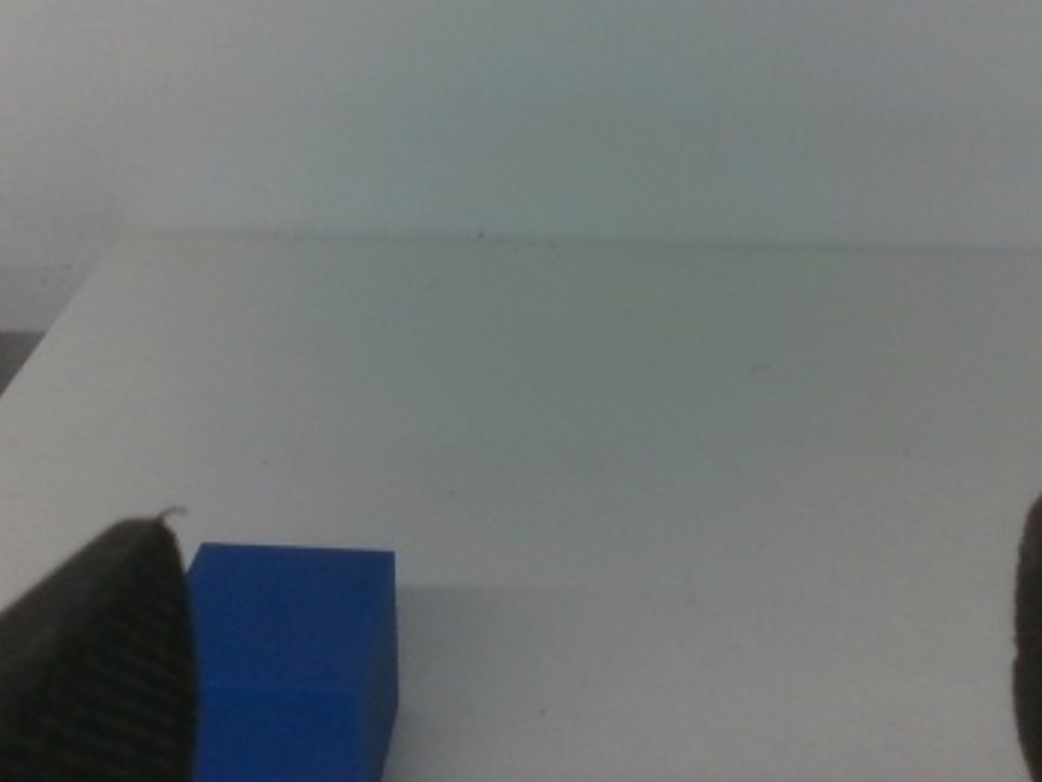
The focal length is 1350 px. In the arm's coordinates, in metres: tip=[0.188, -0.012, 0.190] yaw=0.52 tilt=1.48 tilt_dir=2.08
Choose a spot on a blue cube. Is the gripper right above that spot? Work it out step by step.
Blue cube: at (291, 660)
Where the gripper would land: below the image
Offset right in the image ≈ -0.056 m
Offset up in the image ≈ 0.145 m
Image right, in the arm's axes = (cos(yaw), sin(yaw)) = (cos(0.52), sin(0.52)) = (0.868, 0.497)
Image up, in the arm's axes = (-sin(yaw), cos(yaw)) = (-0.497, 0.868)
Move = offset right · image right + offset up · image up = -0.056 · (0.868, 0.497) + 0.145 · (-0.497, 0.868) = (-0.121, 0.098) m
New position = tip + move = (0.188, -0.012) + (-0.121, 0.098) = (0.067, 0.086) m
Length of the move = √((-0.121)² + 0.098²) = 0.156 m
Lined up (within 0.02 m)? 0.156 ≥ 0.02, so no
